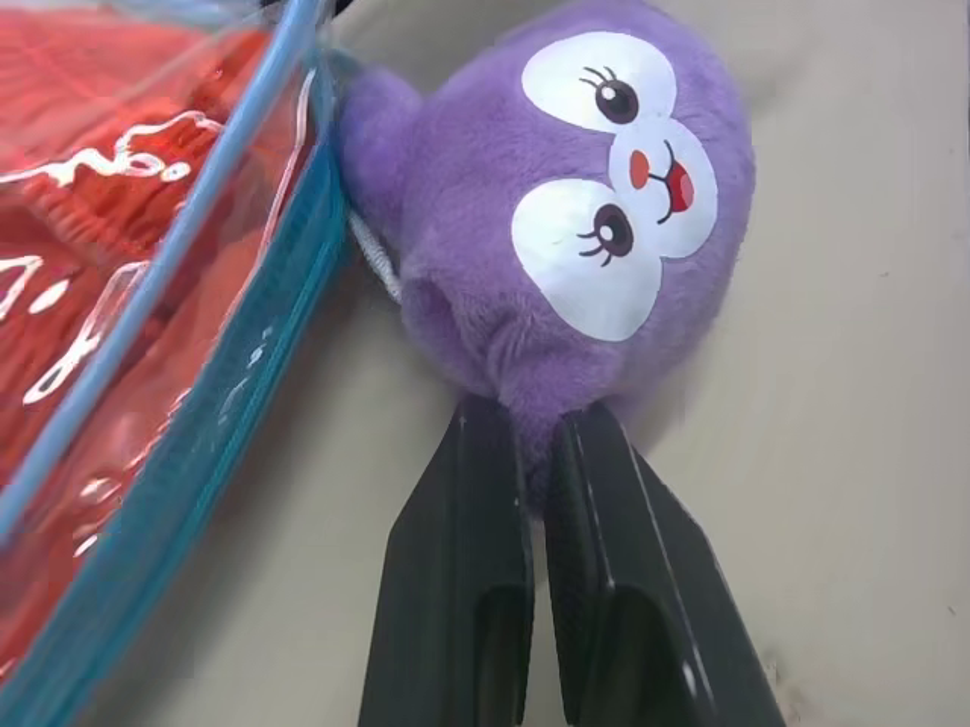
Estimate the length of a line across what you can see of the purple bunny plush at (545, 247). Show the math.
Real size ≈ 7.6 cm
Endpoints: (402, 310), (752, 158)
Size in the image = √((752 - 402)² + (310 - 158)²) = 382 px
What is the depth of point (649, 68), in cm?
11.1
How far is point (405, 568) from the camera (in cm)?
6.3
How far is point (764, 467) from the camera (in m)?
0.146
